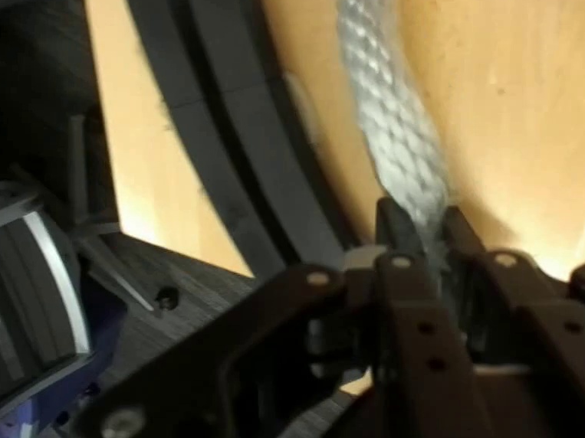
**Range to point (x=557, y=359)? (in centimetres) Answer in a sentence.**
From where the picture was taken, point (x=557, y=359) is about 9cm away.

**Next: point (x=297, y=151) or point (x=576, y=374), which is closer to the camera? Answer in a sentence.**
Between point (x=576, y=374) and point (x=297, y=151), the nearer to the camera turns out to be point (x=576, y=374).

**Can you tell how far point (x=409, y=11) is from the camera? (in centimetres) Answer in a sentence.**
Measured from the camera, point (x=409, y=11) is 29cm away.

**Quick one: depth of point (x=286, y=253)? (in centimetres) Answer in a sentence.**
Judging by eye, point (x=286, y=253) is 30cm from the camera.

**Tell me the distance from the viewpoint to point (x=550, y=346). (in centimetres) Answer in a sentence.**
Seen from the camera, point (x=550, y=346) lies at a depth of 9cm.

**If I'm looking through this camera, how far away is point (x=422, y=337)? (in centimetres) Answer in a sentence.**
Along the camera's viewing axis, point (x=422, y=337) is 9cm out.

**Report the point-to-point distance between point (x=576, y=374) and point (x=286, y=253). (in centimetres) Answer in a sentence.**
The distance from point (x=576, y=374) to point (x=286, y=253) is 22cm.

